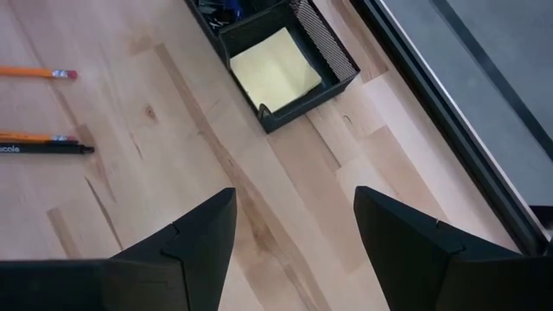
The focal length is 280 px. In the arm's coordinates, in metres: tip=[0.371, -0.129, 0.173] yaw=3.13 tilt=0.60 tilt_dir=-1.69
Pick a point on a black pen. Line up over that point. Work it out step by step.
Black pen: pixel (78, 148)
Going straight down, the gripper lands at: (274, 215)
Offset right in the picture ~ -0.195 m
Offset up in the picture ~ 0.063 m
Picture right, in the arm's axes = (cos(yaw), sin(yaw)) = (cos(3.13), sin(3.13)) = (-1.000, 0.012)
Picture up, in the arm's axes = (-sin(yaw), cos(yaw)) = (-0.012, -1.000)
Move = offset right * picture right + offset up * picture up = -0.195 * (-1.000, 0.012) + 0.063 * (-0.012, -1.000) = (0.194, -0.065) m
Goal = tip + move = (0.371, -0.129) + (0.194, -0.065) = (0.565, -0.194) m
Length of the move = sqrt(0.194**2 + (-0.065)**2) = 0.205 m
Lined up before moving (within 0.02 m)? 0.205 >= 0.02, so no
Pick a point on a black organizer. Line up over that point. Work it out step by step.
Black organizer: pixel (295, 14)
Going straight down, the gripper lands at: (274, 215)
Offset right in the picture ~ 0.020 m
Offset up in the picture ~ 0.222 m
Picture right, in the arm's axes = (cos(yaw), sin(yaw)) = (cos(3.13), sin(3.13)) = (-1.000, 0.012)
Picture up, in the arm's axes = (-sin(yaw), cos(yaw)) = (-0.012, -1.000)
Move = offset right * picture right + offset up * picture up = 0.020 * (-1.000, 0.012) + 0.222 * (-0.012, -1.000) = (-0.023, -0.222) m
Goal = tip + move = (0.371, -0.129) + (-0.023, -0.222) = (0.348, -0.351) m
Length of the move = sqrt((-0.023)**2 + (-0.222)**2) = 0.223 m
Lined up before moving (within 0.02 m)? 0.223 >= 0.02, so no
